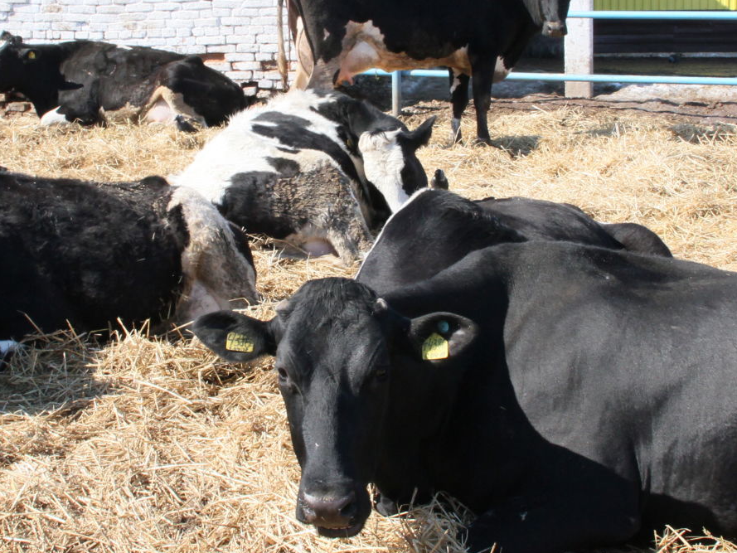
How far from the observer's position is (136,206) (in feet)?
19.9

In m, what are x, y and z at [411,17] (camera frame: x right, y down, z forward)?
(0.41, -2.49, 11.42)

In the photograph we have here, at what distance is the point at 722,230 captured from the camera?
7219 millimetres

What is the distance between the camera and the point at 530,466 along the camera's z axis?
353cm

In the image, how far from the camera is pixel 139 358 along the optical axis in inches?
206

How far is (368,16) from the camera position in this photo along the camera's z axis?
449 inches

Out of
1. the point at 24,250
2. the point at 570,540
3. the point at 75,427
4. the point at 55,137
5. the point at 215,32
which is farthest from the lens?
the point at 215,32

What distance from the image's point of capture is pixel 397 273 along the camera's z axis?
4627 mm

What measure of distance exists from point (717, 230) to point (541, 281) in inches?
147

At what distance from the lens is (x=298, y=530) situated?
363 centimetres

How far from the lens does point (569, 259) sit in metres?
3.91

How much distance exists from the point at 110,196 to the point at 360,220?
175 cm

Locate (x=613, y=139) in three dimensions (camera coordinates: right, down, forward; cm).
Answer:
(209, -117, 1028)

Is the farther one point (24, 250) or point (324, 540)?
point (24, 250)

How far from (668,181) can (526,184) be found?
1.01 m

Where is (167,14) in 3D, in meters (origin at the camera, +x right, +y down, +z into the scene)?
(-2.42, -3.15, 14.20)

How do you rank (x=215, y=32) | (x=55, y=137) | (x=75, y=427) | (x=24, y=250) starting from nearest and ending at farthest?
(x=75, y=427)
(x=24, y=250)
(x=55, y=137)
(x=215, y=32)

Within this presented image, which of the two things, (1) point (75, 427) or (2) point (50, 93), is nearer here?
(1) point (75, 427)

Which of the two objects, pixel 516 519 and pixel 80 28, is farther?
pixel 80 28

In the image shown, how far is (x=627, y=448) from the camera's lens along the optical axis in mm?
3496

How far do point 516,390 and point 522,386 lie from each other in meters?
0.02

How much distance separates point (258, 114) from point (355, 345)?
4.71m

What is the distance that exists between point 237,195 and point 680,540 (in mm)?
4151
